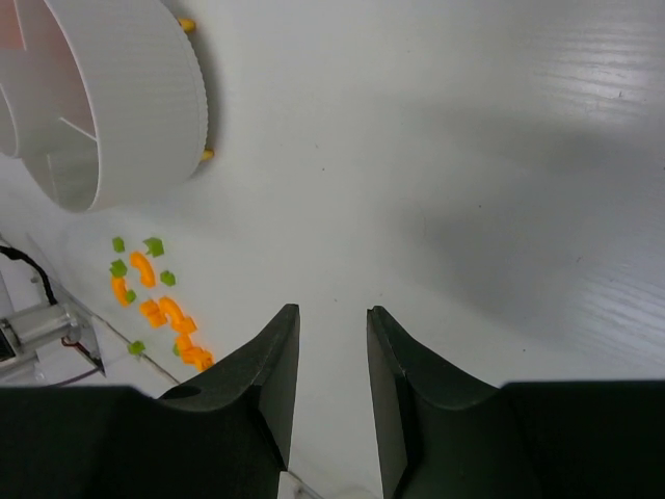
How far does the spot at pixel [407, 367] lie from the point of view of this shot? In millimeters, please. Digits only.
89
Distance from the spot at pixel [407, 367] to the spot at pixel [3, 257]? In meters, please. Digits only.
0.961
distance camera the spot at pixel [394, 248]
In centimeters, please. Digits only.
25.2
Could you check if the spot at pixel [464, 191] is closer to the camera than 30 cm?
Yes.
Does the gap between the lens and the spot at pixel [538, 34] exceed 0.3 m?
No.
